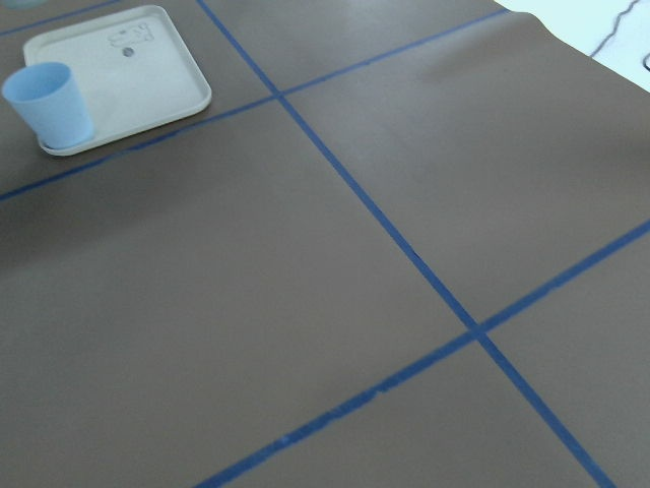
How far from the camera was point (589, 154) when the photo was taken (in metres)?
0.53

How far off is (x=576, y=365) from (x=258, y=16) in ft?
2.21

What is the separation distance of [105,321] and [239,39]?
0.48 m

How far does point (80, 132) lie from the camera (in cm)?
56.9

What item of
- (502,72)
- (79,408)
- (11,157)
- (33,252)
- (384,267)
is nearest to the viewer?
(79,408)

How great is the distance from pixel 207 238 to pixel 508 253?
0.986 ft

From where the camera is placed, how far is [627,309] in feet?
1.35

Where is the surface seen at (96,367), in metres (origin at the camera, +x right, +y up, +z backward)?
(-0.198, -0.108, -0.405)

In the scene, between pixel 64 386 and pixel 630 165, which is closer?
pixel 64 386

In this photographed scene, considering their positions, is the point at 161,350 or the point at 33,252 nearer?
the point at 161,350

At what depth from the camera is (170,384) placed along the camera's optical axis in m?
0.39

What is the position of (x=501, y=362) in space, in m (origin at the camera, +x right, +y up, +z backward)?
(0.145, -0.099, -0.389)

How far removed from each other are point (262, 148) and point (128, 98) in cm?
22.3

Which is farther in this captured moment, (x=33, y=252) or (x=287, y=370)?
(x=33, y=252)

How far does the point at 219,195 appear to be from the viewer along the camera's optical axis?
522 mm

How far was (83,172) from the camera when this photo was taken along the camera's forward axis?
0.56 m

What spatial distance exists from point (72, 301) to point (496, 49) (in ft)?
2.04

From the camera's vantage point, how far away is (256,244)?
1.566ft

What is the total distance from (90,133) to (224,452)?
0.43m

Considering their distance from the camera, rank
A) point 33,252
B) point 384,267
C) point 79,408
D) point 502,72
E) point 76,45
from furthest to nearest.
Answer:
point 76,45, point 502,72, point 33,252, point 384,267, point 79,408

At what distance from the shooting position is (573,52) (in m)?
0.65

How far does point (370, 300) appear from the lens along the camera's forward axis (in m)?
0.43

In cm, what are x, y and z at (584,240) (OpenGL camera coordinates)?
(25.2, 0.2, -45.9)
